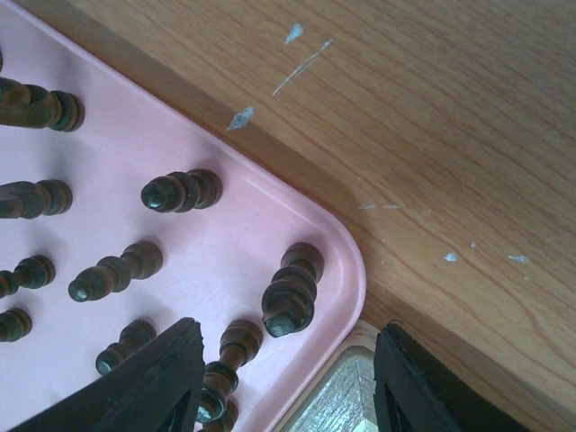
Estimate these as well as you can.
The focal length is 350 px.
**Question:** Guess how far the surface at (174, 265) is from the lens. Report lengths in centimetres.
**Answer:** About 15.9 cm.

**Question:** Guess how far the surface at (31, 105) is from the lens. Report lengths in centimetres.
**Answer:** About 13.0 cm.

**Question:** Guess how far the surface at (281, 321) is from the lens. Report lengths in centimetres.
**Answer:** About 9.6 cm.

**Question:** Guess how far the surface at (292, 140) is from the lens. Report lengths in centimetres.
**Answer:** About 14.2 cm.

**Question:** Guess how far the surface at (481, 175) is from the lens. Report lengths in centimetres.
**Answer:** About 13.2 cm.

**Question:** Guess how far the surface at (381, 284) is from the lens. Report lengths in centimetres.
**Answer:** About 14.6 cm.

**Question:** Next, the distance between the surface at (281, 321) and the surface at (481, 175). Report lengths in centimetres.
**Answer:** About 9.4 cm.

